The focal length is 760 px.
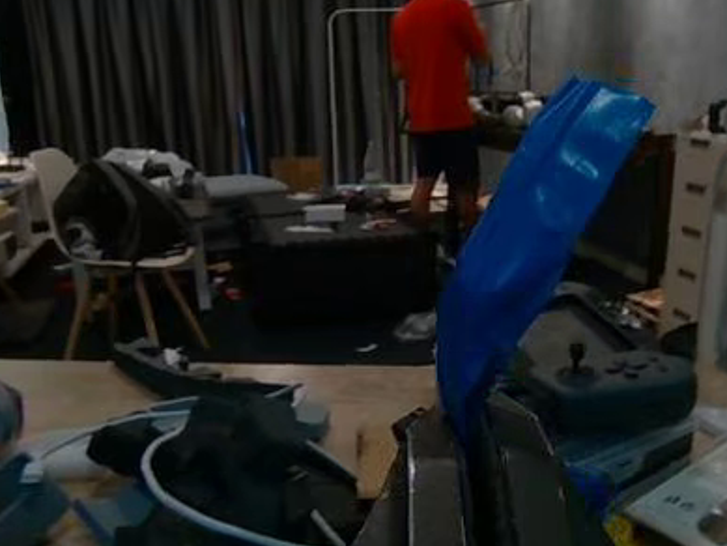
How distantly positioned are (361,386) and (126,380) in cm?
20.9

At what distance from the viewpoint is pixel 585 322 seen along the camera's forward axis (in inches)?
20.64

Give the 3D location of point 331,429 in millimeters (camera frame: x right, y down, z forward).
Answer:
(-23, 113, 546)

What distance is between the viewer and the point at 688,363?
16.80 inches

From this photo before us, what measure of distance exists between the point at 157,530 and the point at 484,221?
0.806 feet

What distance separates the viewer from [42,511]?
41.9 cm

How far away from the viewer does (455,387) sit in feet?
0.281

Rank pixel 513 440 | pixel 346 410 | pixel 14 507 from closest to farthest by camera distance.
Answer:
pixel 513 440, pixel 14 507, pixel 346 410

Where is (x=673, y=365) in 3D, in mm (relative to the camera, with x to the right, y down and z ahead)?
(179, 53, 427)

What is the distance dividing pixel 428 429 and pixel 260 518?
216 mm

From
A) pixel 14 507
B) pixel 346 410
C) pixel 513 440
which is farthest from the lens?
pixel 346 410

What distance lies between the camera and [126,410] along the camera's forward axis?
0.606 meters

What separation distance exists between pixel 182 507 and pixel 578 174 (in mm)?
245

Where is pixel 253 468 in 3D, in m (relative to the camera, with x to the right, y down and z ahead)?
(-0.042, 0.075, 0.291)

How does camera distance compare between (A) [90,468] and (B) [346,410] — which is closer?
(A) [90,468]

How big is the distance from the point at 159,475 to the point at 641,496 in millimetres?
262

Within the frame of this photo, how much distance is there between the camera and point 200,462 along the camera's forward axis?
307mm

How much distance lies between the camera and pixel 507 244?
8.4 cm

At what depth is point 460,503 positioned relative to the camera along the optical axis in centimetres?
7.8

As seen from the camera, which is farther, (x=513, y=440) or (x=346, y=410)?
(x=346, y=410)

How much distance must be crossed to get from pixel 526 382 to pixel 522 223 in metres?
0.376

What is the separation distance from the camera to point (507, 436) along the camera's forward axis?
8.7cm
